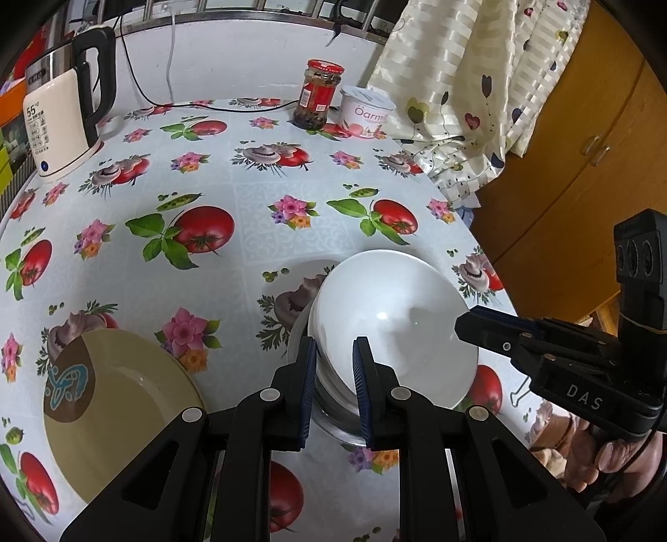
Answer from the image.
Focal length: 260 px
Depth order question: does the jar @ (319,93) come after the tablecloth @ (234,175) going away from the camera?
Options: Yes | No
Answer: Yes
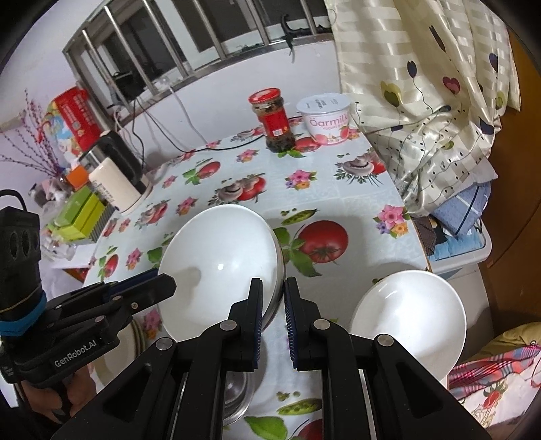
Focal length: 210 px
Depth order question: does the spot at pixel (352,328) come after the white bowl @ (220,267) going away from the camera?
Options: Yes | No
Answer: No
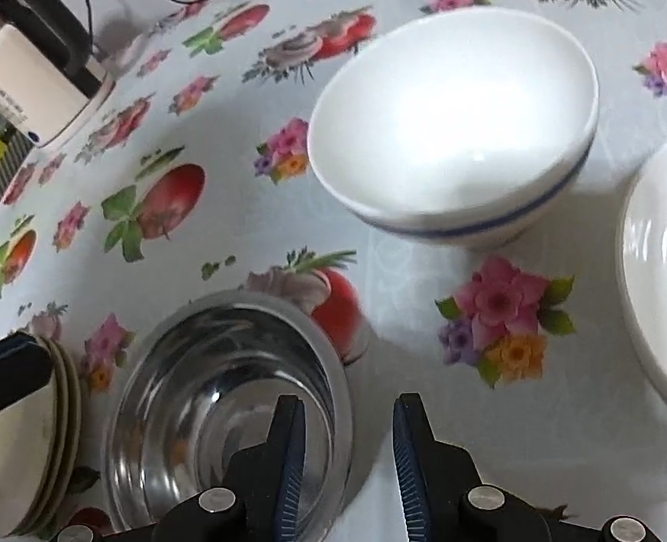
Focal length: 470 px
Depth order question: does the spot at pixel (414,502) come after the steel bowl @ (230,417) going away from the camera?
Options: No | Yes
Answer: No
